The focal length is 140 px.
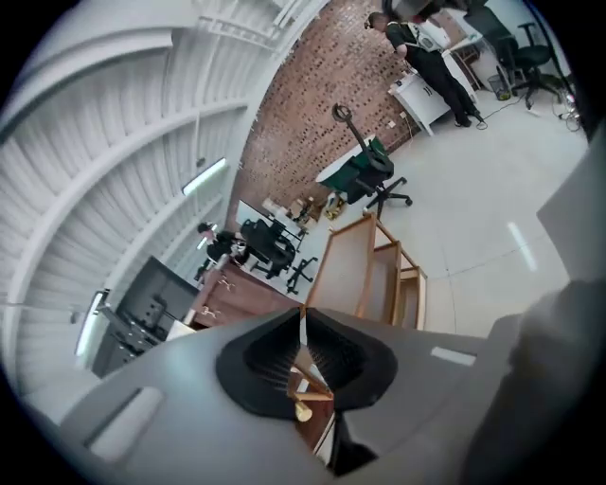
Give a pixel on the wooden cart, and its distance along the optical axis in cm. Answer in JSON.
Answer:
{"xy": [365, 276], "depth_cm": 44.7}

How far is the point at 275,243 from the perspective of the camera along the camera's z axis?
1.942m

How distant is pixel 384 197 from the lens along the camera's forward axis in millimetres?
1411

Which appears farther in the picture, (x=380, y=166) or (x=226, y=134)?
(x=226, y=134)

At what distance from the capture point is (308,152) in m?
2.666

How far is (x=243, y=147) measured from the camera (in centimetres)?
296.4

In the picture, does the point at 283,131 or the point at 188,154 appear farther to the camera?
the point at 283,131

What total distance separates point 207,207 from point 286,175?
2.802m

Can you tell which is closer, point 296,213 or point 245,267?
point 245,267

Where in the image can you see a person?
(426,58)

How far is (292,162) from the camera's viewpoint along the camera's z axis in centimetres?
293.7

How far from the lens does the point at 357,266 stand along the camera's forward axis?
0.506 m

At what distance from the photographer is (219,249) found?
202.8cm

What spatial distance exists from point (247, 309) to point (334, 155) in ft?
9.584

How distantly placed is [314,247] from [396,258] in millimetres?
2052

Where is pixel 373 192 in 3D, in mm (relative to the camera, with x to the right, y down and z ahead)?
(665, -461, 1250)

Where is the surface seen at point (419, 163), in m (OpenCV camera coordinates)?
(1.482, -0.992, 1.395)

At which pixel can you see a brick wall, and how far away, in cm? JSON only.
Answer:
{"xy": [312, 124], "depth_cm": 222.0}

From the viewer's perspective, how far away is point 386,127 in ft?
6.273

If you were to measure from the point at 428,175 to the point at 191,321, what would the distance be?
7.136ft
